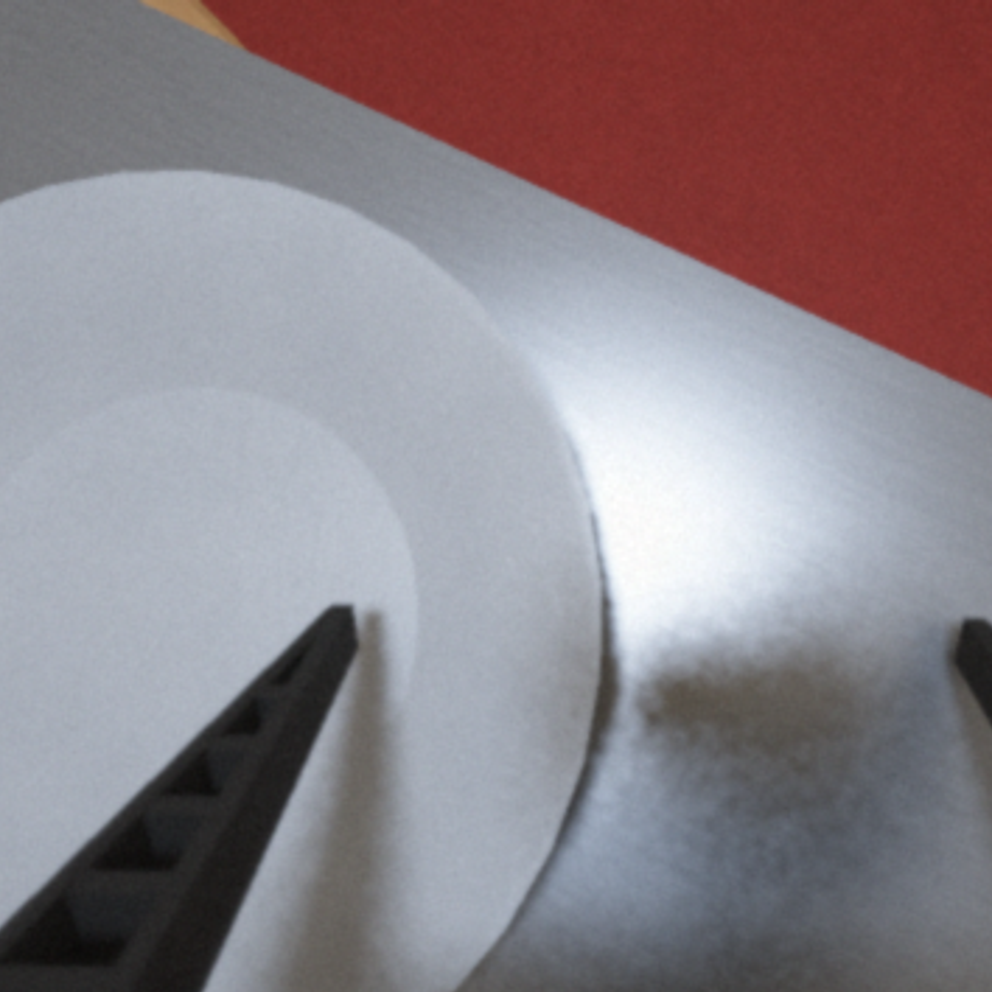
hmm, the plate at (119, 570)... left of my hand or right? Tell me briefly.
Answer: Left!
hmm, the point at (121, 351)... left of my hand or right? Tell me briefly.
Answer: Left!
hmm, the point at (32, 488)... left of my hand or right? Tell me briefly.
Answer: Left!
How far is it, along the gripper's heading, from the fingertips to the plate? Tell me briefly.
Answer: 18 millimetres from the fingertips.
